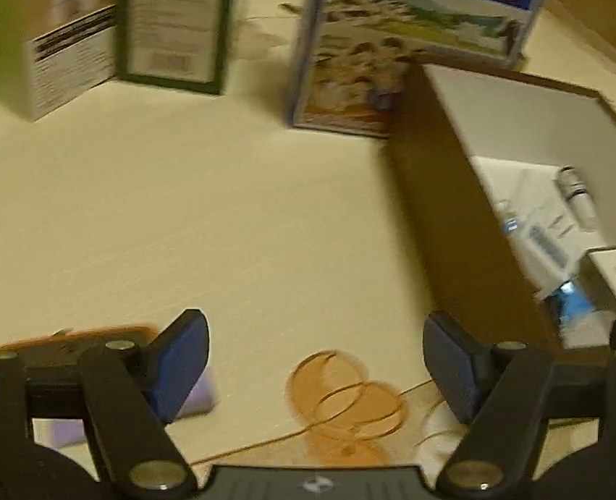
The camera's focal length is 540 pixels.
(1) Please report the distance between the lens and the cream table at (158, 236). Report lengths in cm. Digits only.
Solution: 43.5
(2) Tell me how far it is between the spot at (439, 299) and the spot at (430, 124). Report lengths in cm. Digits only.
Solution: 15.4
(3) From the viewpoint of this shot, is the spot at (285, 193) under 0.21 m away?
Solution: no
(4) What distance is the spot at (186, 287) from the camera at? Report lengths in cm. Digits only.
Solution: 40.7
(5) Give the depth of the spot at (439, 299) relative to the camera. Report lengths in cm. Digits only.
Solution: 43.2
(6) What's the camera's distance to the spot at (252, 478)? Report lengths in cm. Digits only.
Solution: 6.4
